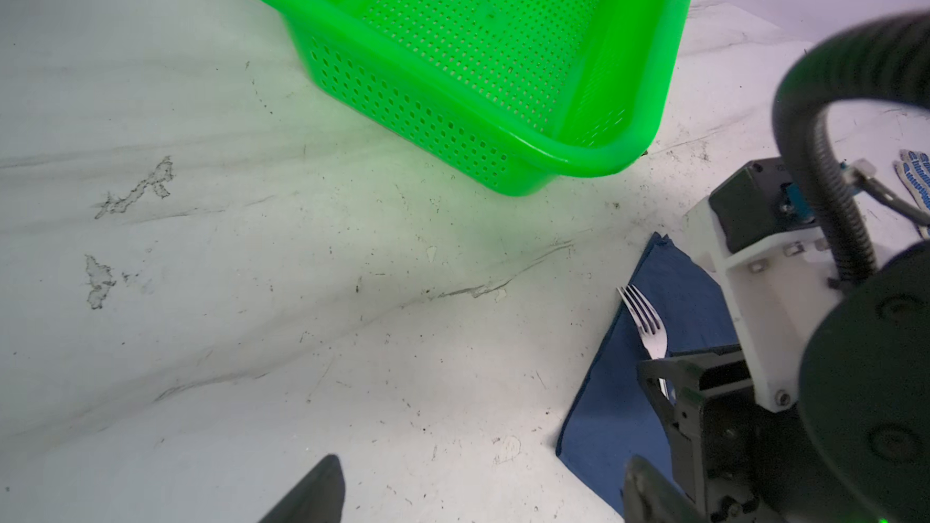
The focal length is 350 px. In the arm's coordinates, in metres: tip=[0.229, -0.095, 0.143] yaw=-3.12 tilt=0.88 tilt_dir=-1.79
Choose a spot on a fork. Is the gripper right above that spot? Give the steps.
Fork: at (645, 316)
Going straight down, the gripper lands at: (422, 452)
Gap right in the image: about 0.168 m
Gap up in the image: about 0.088 m
Image right, in the arm's axes = (cos(yaw), sin(yaw)) = (cos(-3.12), sin(-3.12)) = (-1.000, -0.022)
Image up, in the arm's axes = (-sin(yaw), cos(yaw)) = (0.022, -1.000)
Move = gap right * image right + gap up * image up = 0.168 * (-1.000, -0.022) + 0.088 * (0.022, -1.000) = (-0.166, -0.092) m
Target = tip + move = (0.229, -0.095) + (-0.166, -0.092) = (0.063, -0.187) m
Length of the move = sqrt((-0.166)^2 + (-0.092)^2) = 0.190 m
Lined up (within 0.02 m)? 0.190 >= 0.02, so no
